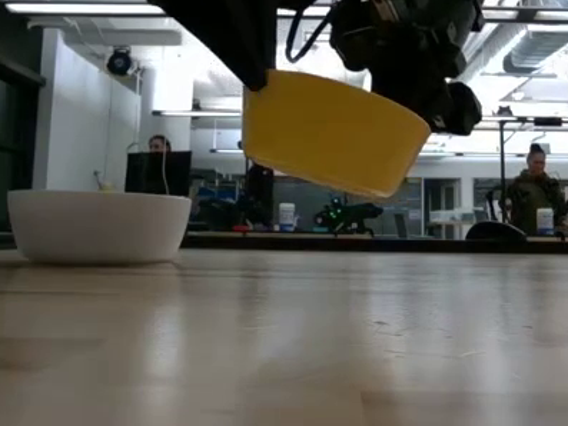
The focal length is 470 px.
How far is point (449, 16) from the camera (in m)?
0.342
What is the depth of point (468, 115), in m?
0.387
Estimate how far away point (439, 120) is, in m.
0.418
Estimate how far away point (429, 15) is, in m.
0.340
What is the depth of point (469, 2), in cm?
35.1
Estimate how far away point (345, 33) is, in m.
0.384
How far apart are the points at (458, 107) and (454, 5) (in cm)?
9.3
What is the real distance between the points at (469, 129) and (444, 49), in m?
0.076
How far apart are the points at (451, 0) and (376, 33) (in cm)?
6.3
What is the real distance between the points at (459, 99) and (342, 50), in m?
0.108
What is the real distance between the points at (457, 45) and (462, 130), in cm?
9.1
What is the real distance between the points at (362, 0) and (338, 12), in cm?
4.2
